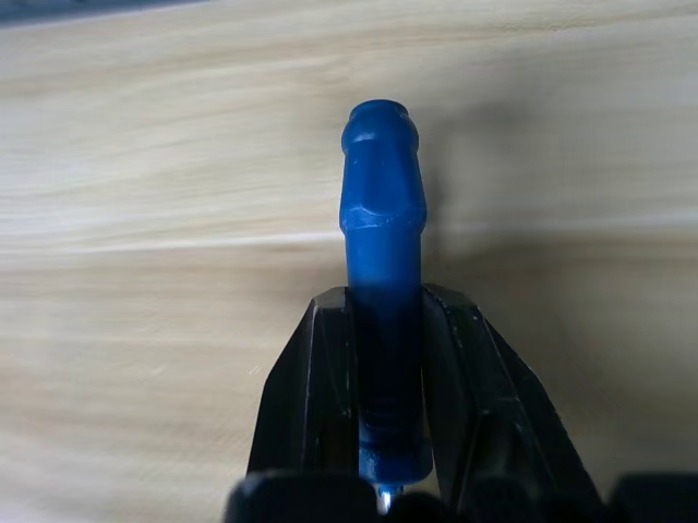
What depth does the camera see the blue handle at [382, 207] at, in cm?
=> 8.9 centimeters.
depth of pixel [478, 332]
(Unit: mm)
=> 76 millimeters.
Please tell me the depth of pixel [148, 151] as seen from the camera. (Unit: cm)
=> 15.4 centimeters.
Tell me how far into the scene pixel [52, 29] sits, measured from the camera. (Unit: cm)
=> 18.4 centimeters.
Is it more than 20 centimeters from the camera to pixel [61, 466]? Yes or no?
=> No.
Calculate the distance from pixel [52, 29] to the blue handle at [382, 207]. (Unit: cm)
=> 18.9 centimeters.
